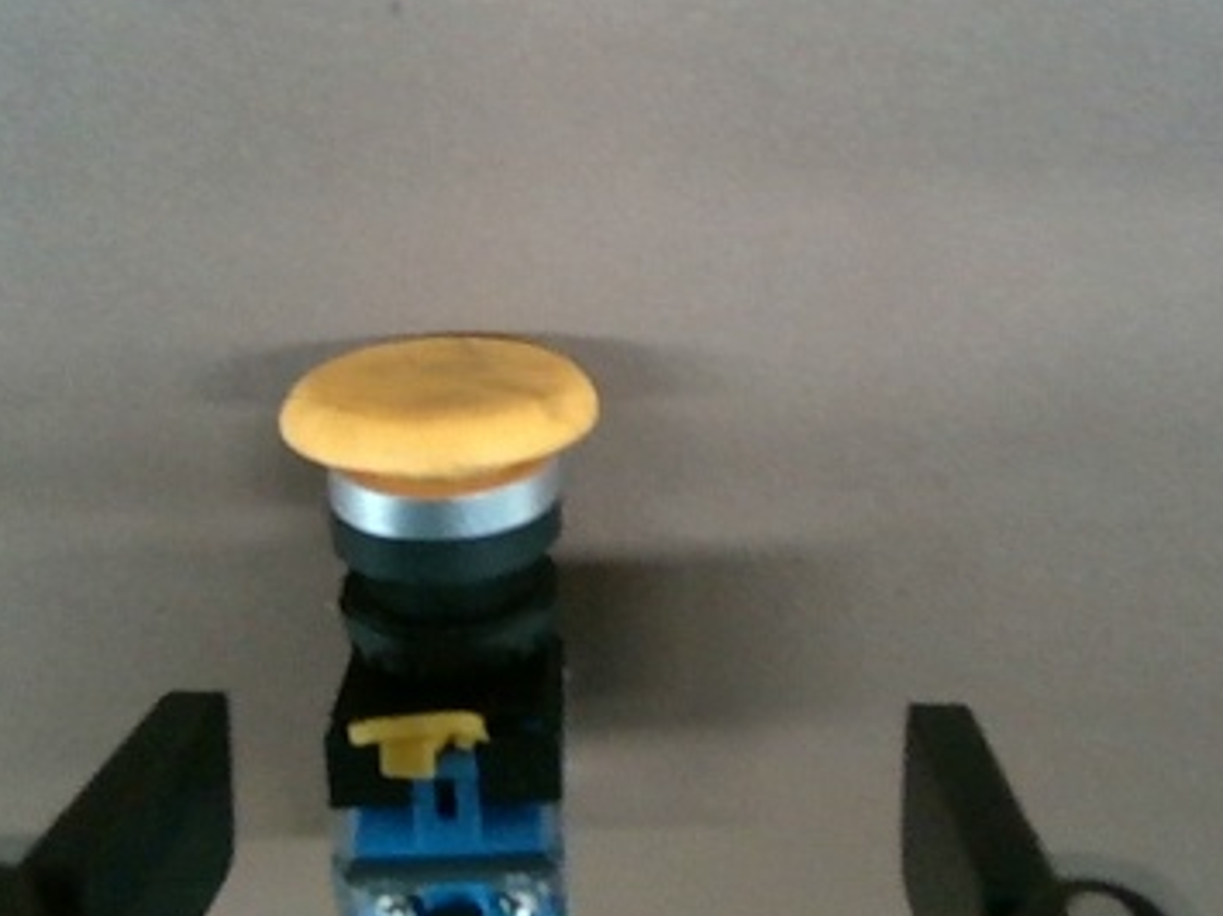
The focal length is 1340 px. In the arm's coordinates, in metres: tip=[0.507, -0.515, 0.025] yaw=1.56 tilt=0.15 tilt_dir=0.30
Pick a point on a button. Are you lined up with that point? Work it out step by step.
Button: pixel (442, 625)
Where the gripper would land: (567, 793)
Error right in the picture ~ -0.015 m
Error up in the picture ~ 0.021 m
Picture right, in the arm's axes = (cos(yaw), sin(yaw)) = (cos(1.56), sin(1.56)) = (0.011, 1.000)
Picture up, in the arm's axes = (-sin(yaw), cos(yaw)) = (-1.000, 0.011)
Move = error right * picture right + error up * picture up = -0.015 * (0.011, 1.000) + 0.021 * (-1.000, 0.011) = (-0.021, -0.015) m
New position = tip + move = (0.507, -0.515) + (-0.021, -0.015) = (0.486, -0.530) m
Distance to move = sqrt((-0.021)**2 + (-0.015)**2) = 0.026 m
Lined up (within 0.02 m)? 0.026 >= 0.02, so no
